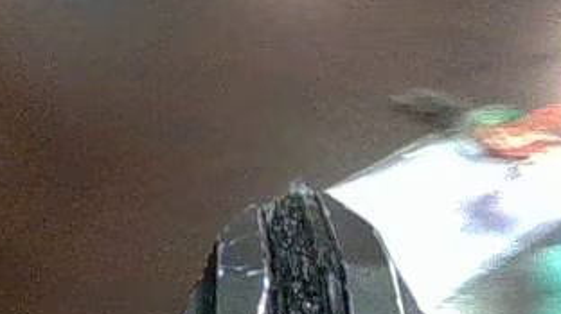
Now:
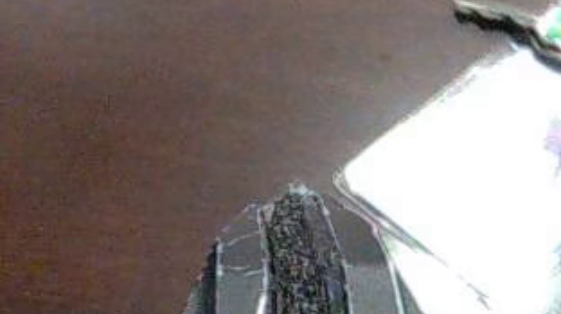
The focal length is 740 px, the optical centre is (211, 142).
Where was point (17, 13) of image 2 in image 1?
[20, 45]
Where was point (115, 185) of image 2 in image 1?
[83, 201]
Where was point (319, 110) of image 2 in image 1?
[270, 165]
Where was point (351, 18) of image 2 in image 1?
[311, 94]
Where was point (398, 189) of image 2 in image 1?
hidden
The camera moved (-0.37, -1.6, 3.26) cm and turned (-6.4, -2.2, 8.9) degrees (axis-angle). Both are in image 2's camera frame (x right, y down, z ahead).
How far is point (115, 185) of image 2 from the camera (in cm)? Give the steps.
In image 1: (83, 201)
Lens distortion: small
With the camera's turn undone = (83, 201) rotated by (6.4, 2.2, -8.9) degrees = (117, 135)
Parallax in y = 135 − 185 = -50 px
Pixels from centre = 135 − 142 = -7 px
Depth = (focal length × move down − pixels from centre × move ahead) ÷ parallax = (740 × (-1.6) − (-7) × 3.26) ÷ (-50) = (-1184 − (-22.82)) ÷ (-50) = -1161.18 ÷ (-50) = 23.2 cm
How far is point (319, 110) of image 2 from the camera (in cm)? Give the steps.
In image 1: (270, 165)
Lens distortion: small
With the camera's turn undone = (270, 165) rotated by (6.4, 2.2, -8.9) degrees = (295, 71)
Parallax in y = 71 − 110 = -39 px
Pixels from centre = 71 − 142 = -71 px
Depth = (focal length × move down − pixels from centre × move ahead) ÷ parallax = (740 × (-1.6) − (-71) × 3.26) ÷ (-39) = (-1184 − (-231.46)) ÷ (-39) = -952.54 ÷ (-39) = 24.4 cm
